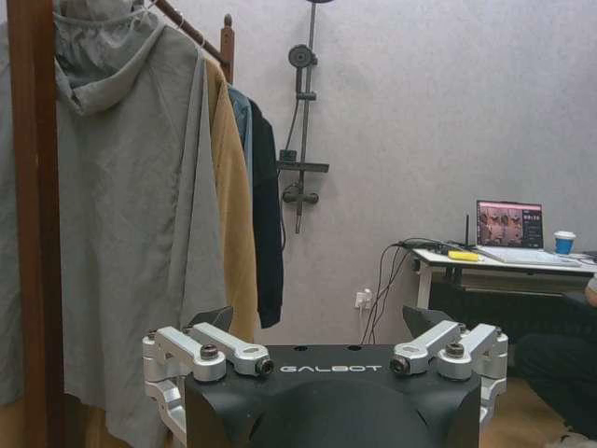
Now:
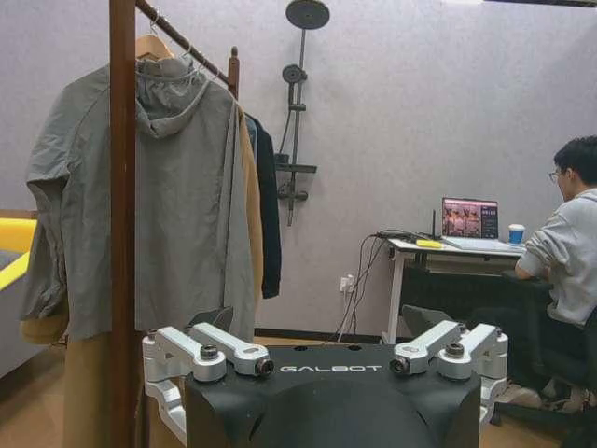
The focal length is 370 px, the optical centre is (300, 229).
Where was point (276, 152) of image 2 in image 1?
[281, 148]
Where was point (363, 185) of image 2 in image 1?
[382, 186]
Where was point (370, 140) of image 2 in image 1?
[391, 134]
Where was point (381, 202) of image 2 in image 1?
[403, 205]
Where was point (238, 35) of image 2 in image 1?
[238, 15]
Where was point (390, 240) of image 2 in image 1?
[415, 250]
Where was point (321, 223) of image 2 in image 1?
[334, 230]
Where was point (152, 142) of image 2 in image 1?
[83, 124]
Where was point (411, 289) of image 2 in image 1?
[440, 308]
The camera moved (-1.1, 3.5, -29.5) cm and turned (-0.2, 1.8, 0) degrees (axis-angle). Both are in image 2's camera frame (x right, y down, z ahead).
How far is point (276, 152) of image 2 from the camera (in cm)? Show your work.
Match in image 1: (281, 148)
Lens distortion: small
Corrected for the turn = (281, 148) rotated by (0.2, -1.8, 0) degrees = (269, 146)
Parallax in x = 269 - 276 = -7 px, too small to triangulate
Estimated depth ~ 225.5 cm
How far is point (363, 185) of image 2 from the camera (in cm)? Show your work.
Match in image 1: (382, 186)
Lens distortion: small
Corrected for the turn = (382, 186) rotated by (0.2, -1.8, 0) degrees = (370, 185)
Parallax in x = 370 - 363 = 7 px, too small to triangulate
Estimated depth ~ 229.8 cm
